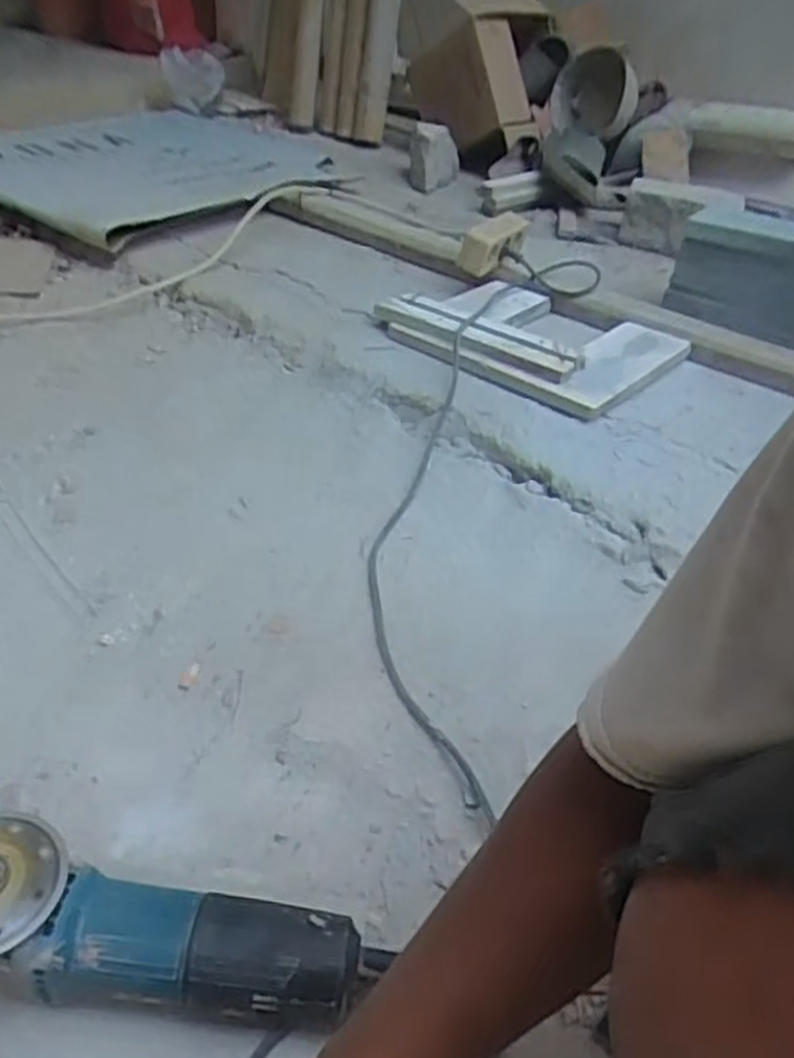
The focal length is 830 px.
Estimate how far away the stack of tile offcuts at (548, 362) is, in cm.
109.0
